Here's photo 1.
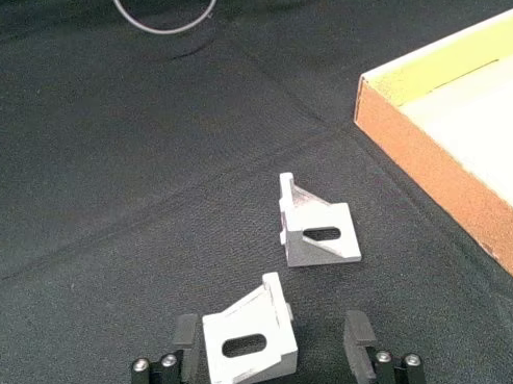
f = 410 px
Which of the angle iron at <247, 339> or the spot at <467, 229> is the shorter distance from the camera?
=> angle iron at <247, 339>
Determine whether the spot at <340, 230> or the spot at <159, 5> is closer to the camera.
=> spot at <340, 230>
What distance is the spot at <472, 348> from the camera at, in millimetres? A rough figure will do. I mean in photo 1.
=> 196
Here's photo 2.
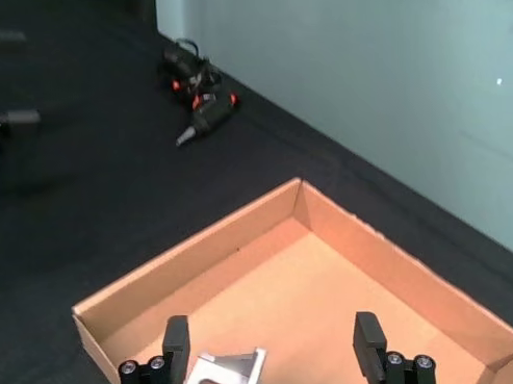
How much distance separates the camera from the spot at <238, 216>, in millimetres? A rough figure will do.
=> 303
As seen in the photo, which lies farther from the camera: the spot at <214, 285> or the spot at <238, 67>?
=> spot at <238, 67>
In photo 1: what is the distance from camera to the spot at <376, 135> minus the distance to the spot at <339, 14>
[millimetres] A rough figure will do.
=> -99
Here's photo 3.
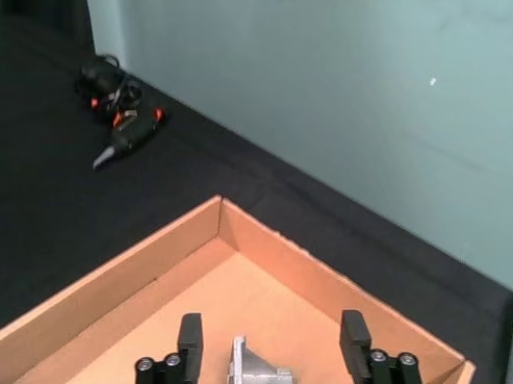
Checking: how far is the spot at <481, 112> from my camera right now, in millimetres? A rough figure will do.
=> 549
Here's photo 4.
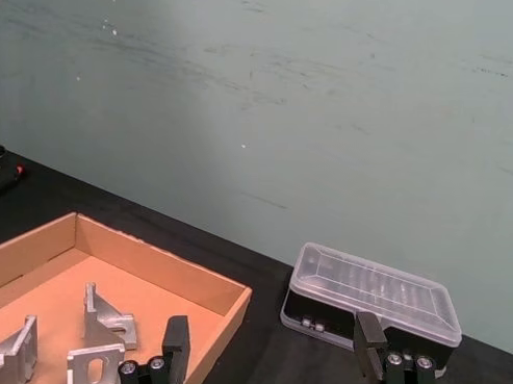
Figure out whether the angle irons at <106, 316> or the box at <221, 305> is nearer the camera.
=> angle irons
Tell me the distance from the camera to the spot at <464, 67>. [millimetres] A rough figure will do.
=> 601
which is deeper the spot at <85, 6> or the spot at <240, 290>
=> spot at <85, 6>
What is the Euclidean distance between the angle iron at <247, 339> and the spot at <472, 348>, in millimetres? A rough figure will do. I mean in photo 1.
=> 107
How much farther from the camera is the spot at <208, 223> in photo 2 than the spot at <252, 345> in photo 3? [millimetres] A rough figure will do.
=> 81
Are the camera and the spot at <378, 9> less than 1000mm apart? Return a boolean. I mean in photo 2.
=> true
